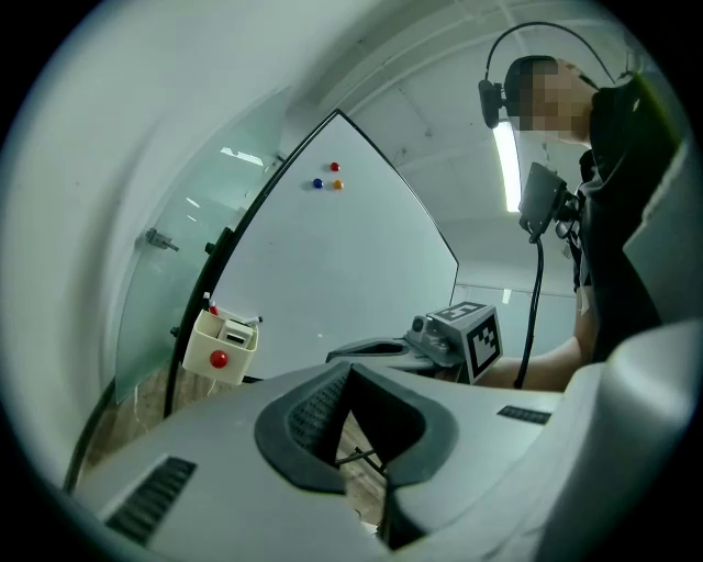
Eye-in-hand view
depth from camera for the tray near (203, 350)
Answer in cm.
20.8 cm
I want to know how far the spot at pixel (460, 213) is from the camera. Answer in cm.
281.5 cm
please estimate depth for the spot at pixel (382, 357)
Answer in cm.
15.1 cm
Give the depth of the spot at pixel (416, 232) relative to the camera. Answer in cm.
71.1 cm
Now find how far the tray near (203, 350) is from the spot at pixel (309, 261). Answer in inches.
11.9 in
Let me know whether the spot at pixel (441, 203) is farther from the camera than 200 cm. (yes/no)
yes
